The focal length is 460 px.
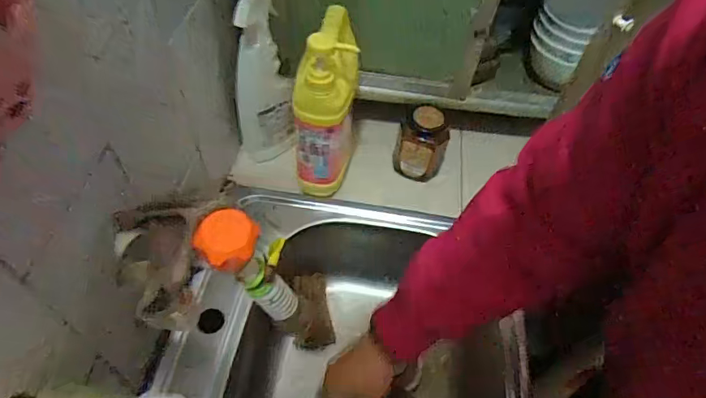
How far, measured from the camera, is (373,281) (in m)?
0.71

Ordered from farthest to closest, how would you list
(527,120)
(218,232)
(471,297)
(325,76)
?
(527,120)
(325,76)
(471,297)
(218,232)

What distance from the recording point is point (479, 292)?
1.460 ft

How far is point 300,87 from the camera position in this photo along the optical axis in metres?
0.51

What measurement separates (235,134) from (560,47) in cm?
47.4

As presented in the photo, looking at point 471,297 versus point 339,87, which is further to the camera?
point 339,87

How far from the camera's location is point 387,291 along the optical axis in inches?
28.22

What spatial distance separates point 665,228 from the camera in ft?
1.24

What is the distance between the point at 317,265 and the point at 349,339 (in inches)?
5.04

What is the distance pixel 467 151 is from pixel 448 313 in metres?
0.50

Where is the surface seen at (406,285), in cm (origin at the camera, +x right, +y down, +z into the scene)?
(5.4, 8.8, 46.1)

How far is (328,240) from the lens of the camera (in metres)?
0.65

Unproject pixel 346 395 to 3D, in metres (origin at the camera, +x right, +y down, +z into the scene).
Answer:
(-0.007, 0.231, 0.528)

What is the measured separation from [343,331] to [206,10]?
47.3cm

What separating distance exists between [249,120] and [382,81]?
194mm

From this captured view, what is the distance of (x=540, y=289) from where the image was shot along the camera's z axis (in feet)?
1.41

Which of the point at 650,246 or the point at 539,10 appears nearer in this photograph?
the point at 650,246

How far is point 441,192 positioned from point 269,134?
1.420 ft

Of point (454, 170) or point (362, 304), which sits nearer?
point (362, 304)

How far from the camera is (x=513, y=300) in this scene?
0.44 meters

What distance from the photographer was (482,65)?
722 millimetres

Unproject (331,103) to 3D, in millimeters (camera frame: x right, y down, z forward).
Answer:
(-24, -108, 521)

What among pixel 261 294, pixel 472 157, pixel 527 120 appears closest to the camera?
pixel 261 294
